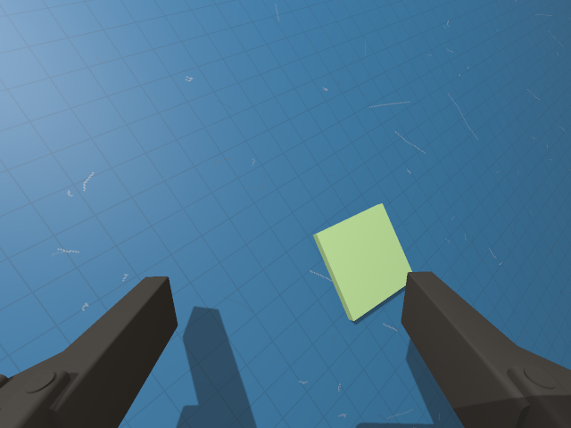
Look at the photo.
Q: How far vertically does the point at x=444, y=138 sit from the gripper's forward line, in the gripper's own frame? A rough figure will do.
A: up 60 millimetres
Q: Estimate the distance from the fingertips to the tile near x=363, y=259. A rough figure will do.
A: 72 millimetres
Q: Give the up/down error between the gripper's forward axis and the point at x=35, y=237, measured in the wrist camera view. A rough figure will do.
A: up 22 millimetres
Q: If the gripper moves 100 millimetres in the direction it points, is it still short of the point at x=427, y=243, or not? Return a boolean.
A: false
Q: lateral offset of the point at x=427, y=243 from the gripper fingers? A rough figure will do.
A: right 100 millimetres
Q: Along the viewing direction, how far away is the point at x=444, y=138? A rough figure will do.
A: 206 millimetres
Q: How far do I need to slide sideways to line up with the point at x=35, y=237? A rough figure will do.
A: left 105 millimetres
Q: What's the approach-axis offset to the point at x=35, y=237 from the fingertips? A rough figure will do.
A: 11 millimetres
